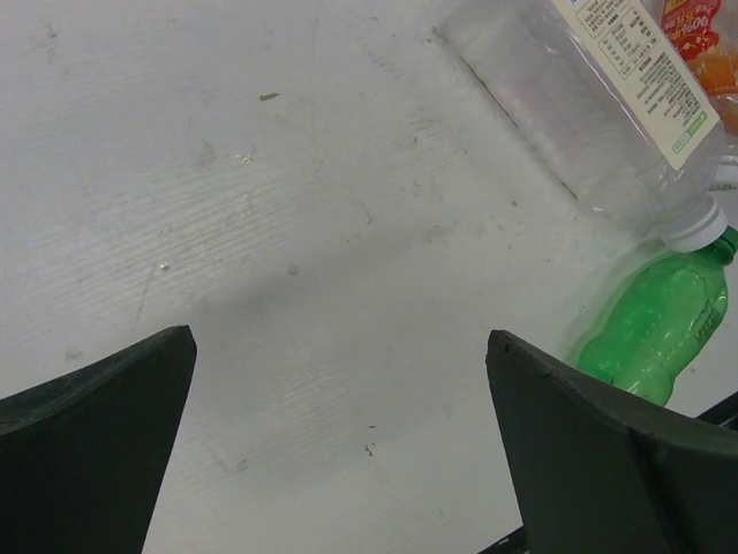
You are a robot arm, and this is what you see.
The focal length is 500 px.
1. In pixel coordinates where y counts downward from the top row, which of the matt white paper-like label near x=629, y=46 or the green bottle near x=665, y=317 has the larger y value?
the green bottle
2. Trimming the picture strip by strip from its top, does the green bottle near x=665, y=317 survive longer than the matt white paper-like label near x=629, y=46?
yes
